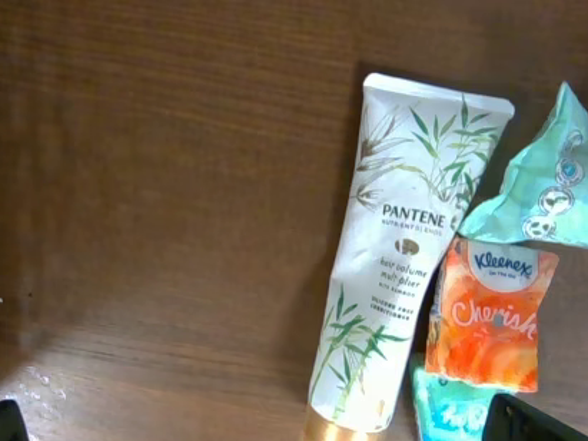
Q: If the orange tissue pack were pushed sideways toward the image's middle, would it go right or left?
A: left
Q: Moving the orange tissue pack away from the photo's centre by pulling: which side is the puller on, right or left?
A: right
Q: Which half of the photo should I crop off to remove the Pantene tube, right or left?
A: right
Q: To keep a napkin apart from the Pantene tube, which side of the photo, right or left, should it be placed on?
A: left
